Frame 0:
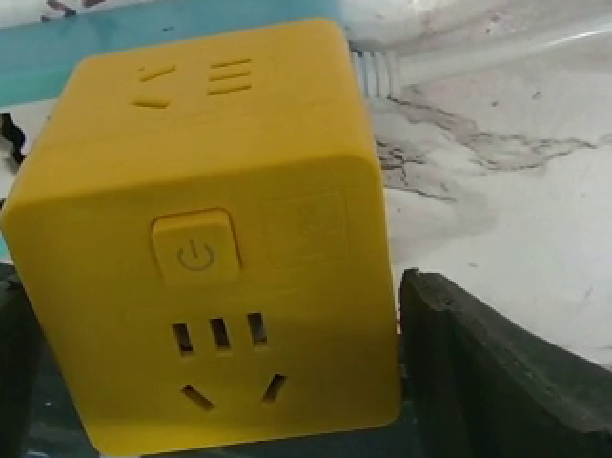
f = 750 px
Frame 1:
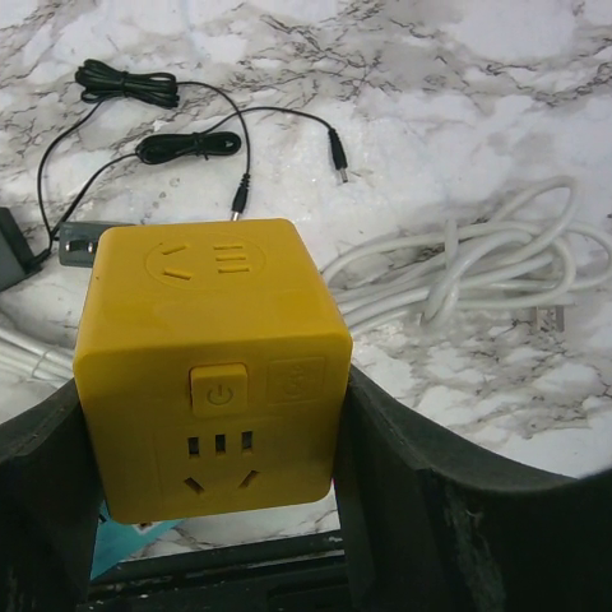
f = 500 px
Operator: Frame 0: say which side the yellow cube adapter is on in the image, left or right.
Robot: left
